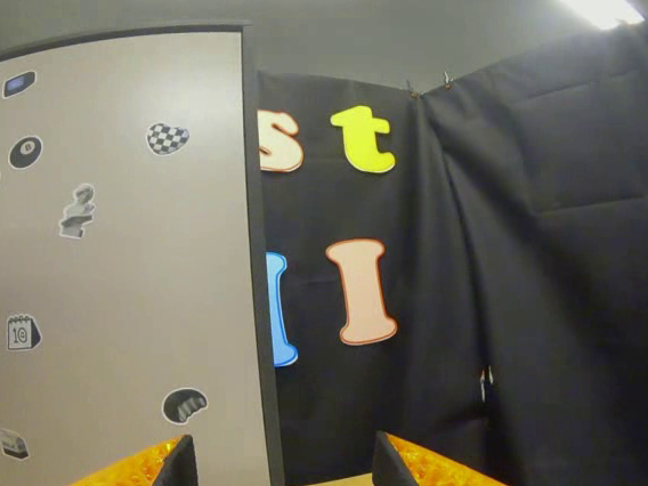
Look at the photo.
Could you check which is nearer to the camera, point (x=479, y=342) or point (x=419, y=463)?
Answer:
point (x=419, y=463)
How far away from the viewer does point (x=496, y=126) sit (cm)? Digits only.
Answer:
89.5
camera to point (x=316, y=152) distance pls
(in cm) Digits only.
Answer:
121.8
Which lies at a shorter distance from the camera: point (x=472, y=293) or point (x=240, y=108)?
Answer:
point (x=240, y=108)
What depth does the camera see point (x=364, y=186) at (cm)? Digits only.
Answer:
124.5
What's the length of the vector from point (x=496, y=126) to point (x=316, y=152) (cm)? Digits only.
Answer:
60.1
